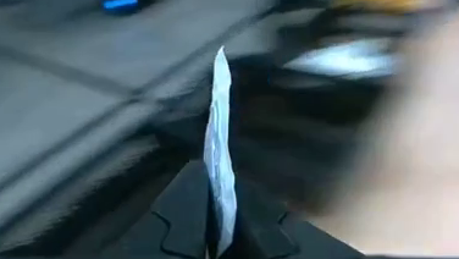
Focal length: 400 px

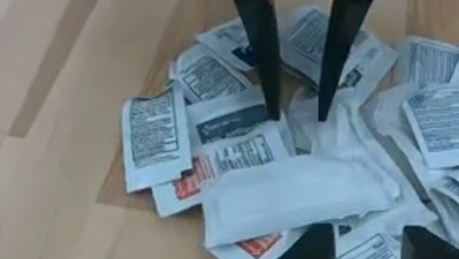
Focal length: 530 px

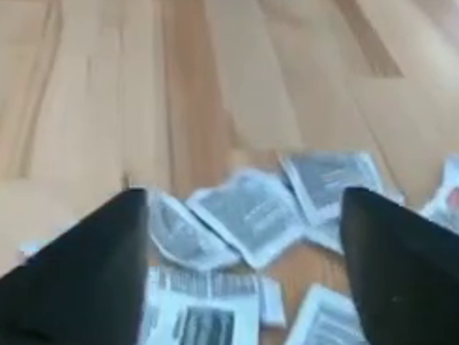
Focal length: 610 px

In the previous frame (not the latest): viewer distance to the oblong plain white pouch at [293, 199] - 23 centimeters
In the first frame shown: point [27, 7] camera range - 343 centimeters
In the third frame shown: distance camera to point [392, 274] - 9 centimeters
